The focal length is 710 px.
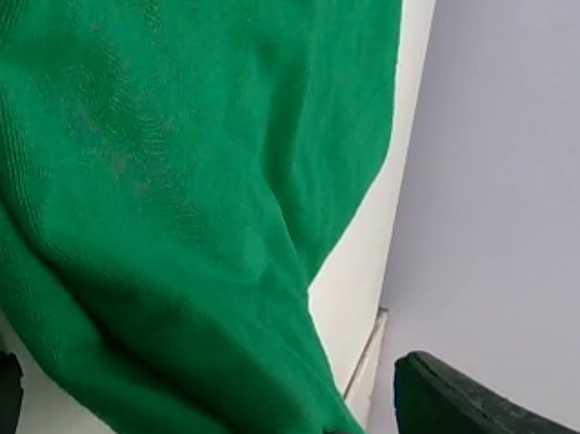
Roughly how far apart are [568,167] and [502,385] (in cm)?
27.7

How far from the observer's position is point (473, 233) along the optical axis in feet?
2.575

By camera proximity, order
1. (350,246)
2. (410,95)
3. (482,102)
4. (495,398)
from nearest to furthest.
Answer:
(495,398), (350,246), (410,95), (482,102)

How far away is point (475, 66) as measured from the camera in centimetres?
71.4

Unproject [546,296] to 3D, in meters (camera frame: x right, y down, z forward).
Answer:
(0.275, 0.088, 0.789)

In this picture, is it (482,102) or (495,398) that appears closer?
(495,398)

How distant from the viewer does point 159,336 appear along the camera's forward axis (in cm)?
12.7

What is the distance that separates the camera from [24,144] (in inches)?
4.17

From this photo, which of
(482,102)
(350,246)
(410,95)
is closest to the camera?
(350,246)

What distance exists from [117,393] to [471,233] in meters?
0.699

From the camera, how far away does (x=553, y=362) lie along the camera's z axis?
817 mm

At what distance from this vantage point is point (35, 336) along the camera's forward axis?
114mm

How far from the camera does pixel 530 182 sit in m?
0.744

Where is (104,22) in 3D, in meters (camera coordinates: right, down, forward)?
(-0.031, -0.032, 0.119)

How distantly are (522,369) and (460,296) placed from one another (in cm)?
11.4

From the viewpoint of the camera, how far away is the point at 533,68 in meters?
0.700

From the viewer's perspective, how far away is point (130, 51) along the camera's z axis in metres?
0.128

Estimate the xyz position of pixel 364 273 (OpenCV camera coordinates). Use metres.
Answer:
(0.063, 0.050, 0.624)

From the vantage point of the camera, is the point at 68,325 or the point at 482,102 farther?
the point at 482,102

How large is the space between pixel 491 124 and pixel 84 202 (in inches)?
26.02

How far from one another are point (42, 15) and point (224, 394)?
7.4cm

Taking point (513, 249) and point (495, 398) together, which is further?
point (513, 249)

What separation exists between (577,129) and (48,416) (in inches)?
25.76
